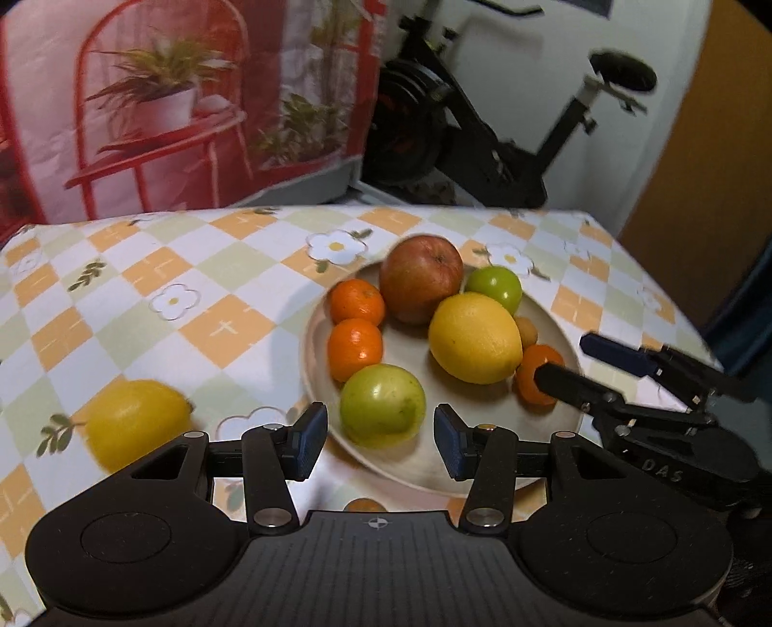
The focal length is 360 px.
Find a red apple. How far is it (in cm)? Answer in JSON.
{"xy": [422, 270], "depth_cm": 23.5}
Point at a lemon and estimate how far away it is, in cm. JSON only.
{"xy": [473, 333], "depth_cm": 20.6}
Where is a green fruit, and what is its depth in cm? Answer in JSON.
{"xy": [381, 401], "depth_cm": 17.6}
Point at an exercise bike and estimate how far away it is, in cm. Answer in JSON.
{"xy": [411, 138], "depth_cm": 113.7}
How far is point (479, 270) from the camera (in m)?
0.26
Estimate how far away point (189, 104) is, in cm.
58.7
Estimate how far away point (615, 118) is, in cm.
89.0
